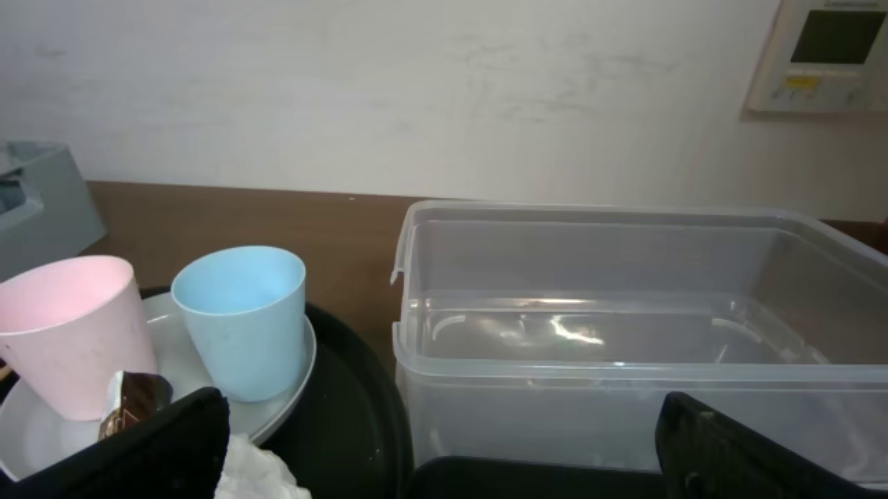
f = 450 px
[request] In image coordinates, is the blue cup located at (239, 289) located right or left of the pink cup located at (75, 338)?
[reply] right
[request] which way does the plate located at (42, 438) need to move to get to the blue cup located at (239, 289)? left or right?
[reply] right
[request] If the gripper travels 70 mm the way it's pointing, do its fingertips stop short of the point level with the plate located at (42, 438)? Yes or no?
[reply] yes
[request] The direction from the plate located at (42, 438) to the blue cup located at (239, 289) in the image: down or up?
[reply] up
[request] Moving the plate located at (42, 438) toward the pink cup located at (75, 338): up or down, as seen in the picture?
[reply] up
